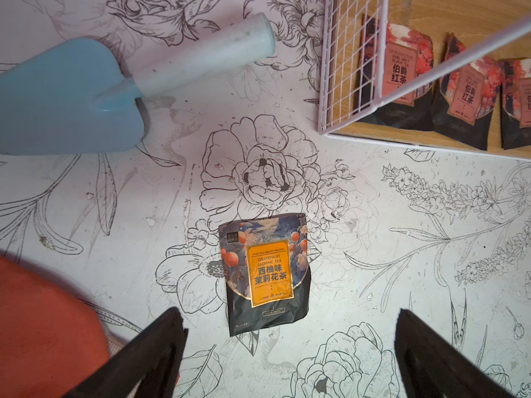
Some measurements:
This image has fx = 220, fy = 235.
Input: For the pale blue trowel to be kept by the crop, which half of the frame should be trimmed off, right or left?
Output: Right.
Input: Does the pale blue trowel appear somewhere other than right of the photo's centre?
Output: Yes.
